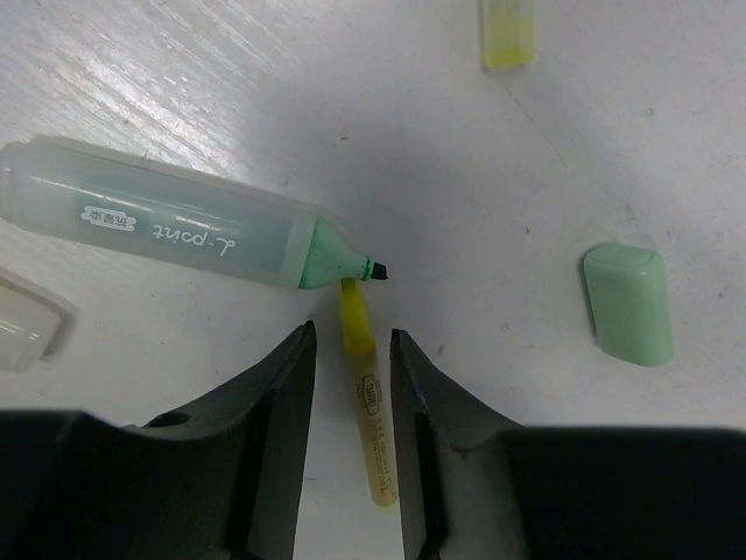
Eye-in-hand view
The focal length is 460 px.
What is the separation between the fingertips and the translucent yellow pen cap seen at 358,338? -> Looks like 0.002 m.
